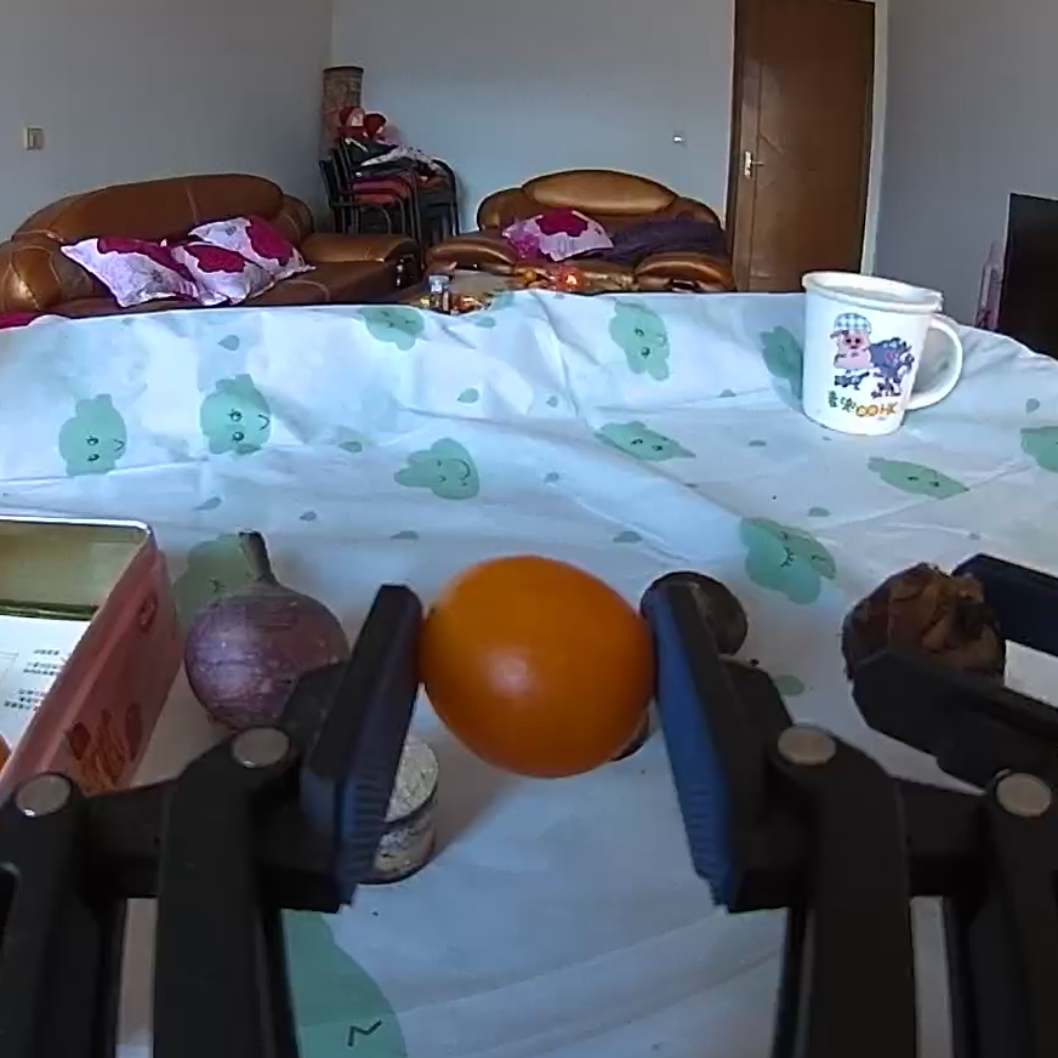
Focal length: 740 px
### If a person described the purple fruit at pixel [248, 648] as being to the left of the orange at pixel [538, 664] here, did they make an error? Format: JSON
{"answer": "no"}

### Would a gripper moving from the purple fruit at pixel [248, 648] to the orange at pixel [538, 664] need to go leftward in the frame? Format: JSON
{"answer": "no"}

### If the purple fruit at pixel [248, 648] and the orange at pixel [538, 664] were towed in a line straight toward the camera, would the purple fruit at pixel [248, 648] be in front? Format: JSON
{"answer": "no"}

